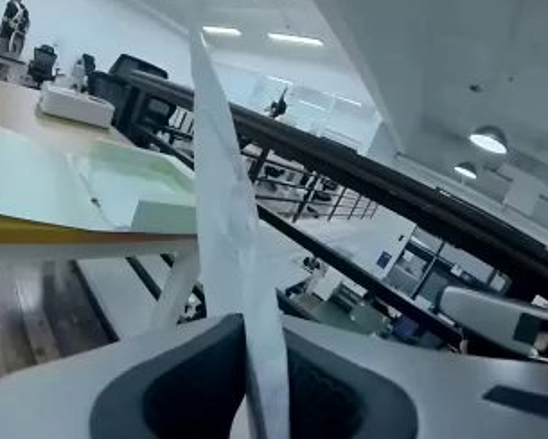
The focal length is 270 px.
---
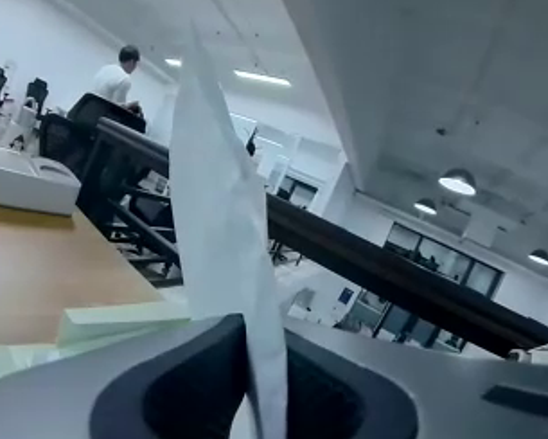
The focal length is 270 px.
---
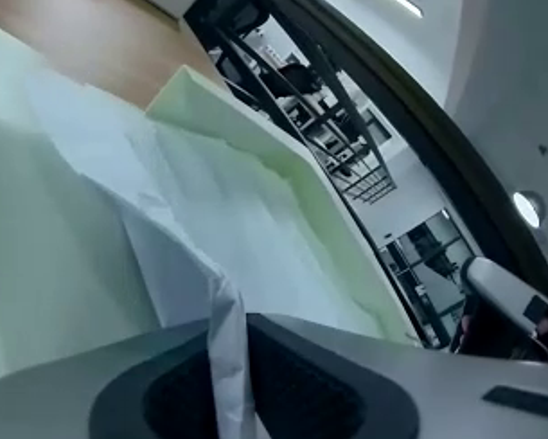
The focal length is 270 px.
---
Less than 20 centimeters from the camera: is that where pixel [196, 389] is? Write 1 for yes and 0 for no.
1
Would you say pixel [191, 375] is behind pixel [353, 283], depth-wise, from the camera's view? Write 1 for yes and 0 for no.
0
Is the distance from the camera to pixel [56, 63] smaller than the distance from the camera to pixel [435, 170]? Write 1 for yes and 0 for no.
1
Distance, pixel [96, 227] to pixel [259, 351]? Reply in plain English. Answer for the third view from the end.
About 34 centimeters apart.
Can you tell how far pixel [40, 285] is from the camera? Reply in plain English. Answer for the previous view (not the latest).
Maybe 32 centimeters.
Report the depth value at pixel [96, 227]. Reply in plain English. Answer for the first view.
I'd estimate 33 centimeters.
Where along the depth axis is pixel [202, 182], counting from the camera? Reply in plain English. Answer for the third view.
It's roughly 20 centimeters from the lens.
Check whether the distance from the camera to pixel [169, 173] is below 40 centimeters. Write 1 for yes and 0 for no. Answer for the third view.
1
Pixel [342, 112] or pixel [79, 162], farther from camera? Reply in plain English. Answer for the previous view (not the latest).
Pixel [342, 112] sits farther back.
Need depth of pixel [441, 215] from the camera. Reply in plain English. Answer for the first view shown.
Its depth is about 52 centimeters.
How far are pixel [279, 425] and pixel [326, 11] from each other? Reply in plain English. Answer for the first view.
260 centimeters or so.
